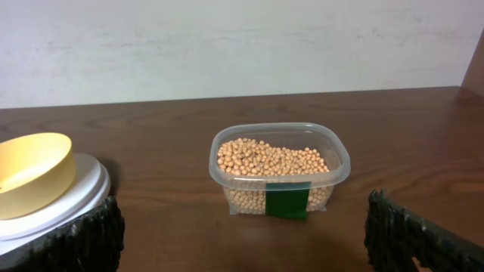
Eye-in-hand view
For alignment with the pale yellow bowl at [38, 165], the direction of travel is left.
The approach depth from the fingertips to the white scale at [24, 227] is about 5 inches.
The gripper's remaining advance to be level with the pale yellow bowl is 8 inches.
The gripper is lined up with the white scale once it moves 9 inches to the left and 5 inches down.
